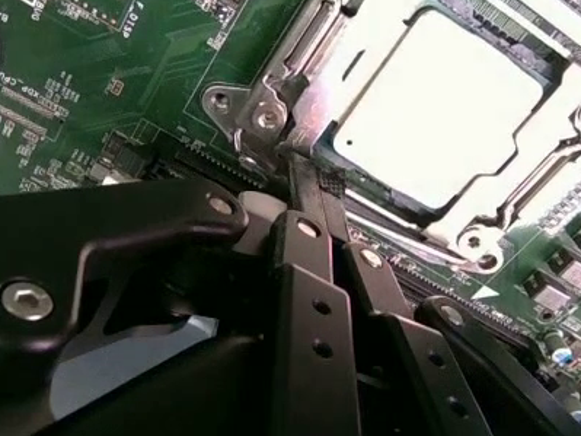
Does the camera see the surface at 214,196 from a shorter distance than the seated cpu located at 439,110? yes
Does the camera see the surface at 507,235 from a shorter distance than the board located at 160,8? no
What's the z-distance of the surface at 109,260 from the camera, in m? 0.087 m
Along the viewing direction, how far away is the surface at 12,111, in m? 0.154 m
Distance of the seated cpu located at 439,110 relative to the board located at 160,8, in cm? 7.4 cm
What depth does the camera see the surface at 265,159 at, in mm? 158 mm
